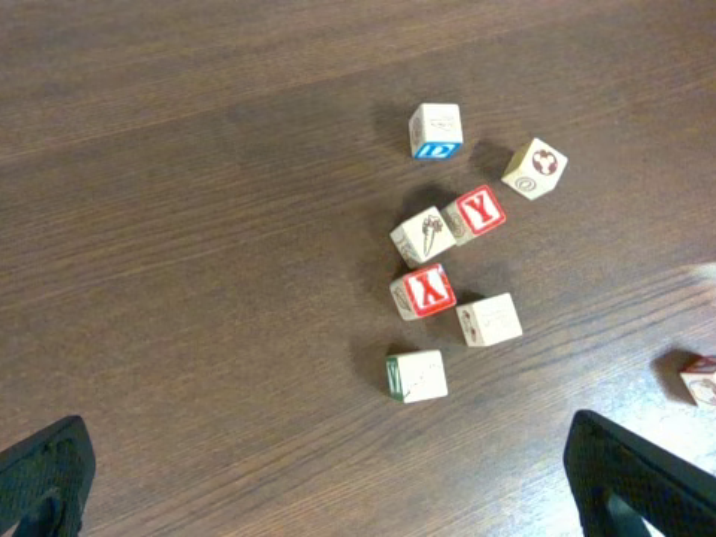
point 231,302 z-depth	33.4 cm.
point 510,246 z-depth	39.0 cm.
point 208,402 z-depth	31.8 cm.
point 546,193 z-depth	40.7 cm.
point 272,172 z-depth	35.9 cm.
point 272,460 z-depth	31.9 cm.
